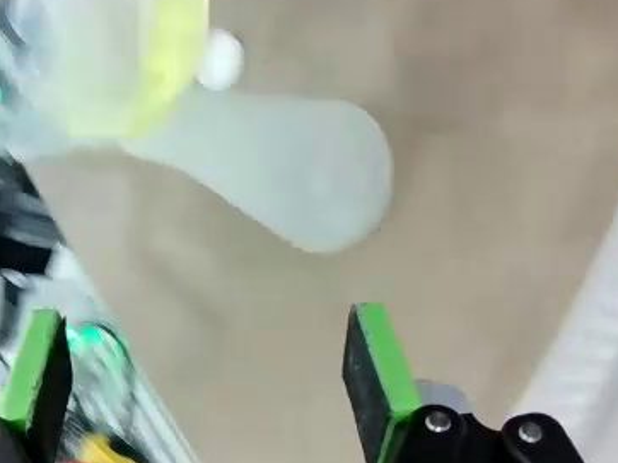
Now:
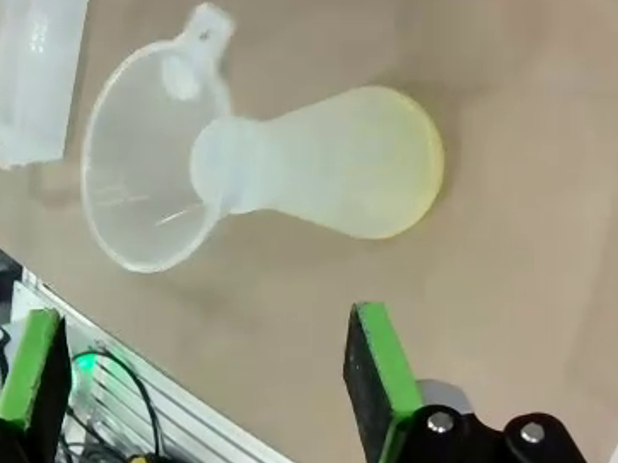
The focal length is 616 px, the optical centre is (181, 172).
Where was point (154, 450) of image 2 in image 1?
[123, 435]
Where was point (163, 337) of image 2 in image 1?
[136, 310]
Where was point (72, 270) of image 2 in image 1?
[91, 233]
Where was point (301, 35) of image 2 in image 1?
[321, 52]
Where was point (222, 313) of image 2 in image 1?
[186, 299]
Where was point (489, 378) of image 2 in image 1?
hidden
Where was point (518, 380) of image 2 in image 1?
hidden
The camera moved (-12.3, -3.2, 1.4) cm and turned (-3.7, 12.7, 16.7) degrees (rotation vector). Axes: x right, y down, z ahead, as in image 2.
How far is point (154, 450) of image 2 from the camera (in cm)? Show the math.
Match in image 1: (123, 435)
Lens distortion: too large to triangulate
Estimated depth ≈ 79.9 cm
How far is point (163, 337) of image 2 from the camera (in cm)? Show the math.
Match in image 1: (136, 310)
Lens distortion: small
With the camera's turn undone = (136, 310) rotated by (3.7, -12.7, -16.7) degrees = (35, 300)
Shift in x = 35 − 163 = -128 px
Pixels from centre = 35 − 181 = -146 px
Depth = (focal length × move right − pixels from centre × move ahead) ÷ shift = (616 × (-12.3) − (-146) × 1.4) ÷ (-128) = (-7576.8 − (-204.4)) ÷ (-128) = -7372.4 ÷ (-128) = 57.6 cm
